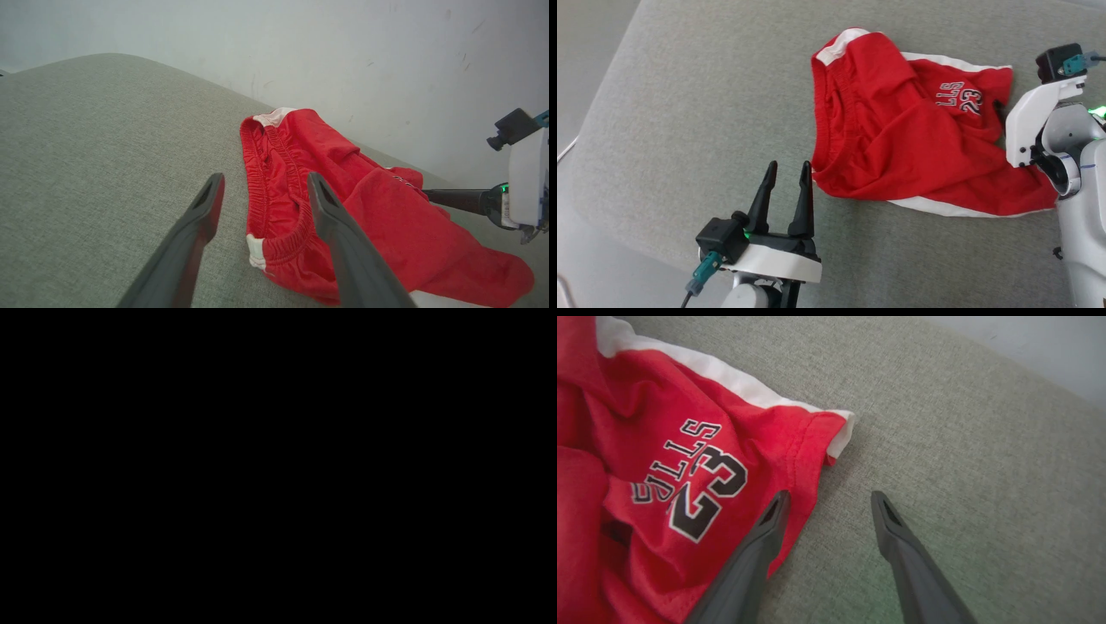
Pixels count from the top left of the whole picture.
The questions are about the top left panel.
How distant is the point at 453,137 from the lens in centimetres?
50.5

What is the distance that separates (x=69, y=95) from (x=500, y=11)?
0.704 m

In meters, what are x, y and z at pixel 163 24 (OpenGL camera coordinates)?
(-0.269, 0.307, -0.513)

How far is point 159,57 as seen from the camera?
1.841ft

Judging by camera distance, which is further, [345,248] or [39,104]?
[39,104]

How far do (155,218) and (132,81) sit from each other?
25.6 cm

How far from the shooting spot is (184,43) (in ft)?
1.735

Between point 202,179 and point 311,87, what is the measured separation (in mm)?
398

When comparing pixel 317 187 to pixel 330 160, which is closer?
pixel 317 187

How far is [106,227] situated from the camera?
150 mm

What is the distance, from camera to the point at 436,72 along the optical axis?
17.29 inches

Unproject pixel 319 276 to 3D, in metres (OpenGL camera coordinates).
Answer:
(0.030, -0.083, -0.136)

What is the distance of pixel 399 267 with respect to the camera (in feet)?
0.569

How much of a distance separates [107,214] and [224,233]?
0.088 meters

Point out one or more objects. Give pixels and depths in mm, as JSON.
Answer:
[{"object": "gathered waistband", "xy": [274, 171], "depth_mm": 220}]

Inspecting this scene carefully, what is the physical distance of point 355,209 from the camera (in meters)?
0.182

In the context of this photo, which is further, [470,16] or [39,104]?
[470,16]

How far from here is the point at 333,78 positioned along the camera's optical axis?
0.497 meters
